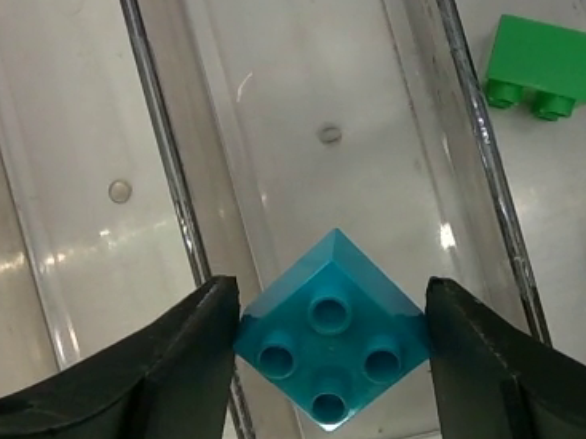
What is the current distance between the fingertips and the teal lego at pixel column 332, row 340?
roughly 0.015 metres
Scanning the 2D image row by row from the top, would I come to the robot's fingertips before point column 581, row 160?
no
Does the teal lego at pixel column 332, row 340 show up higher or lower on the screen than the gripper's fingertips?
lower
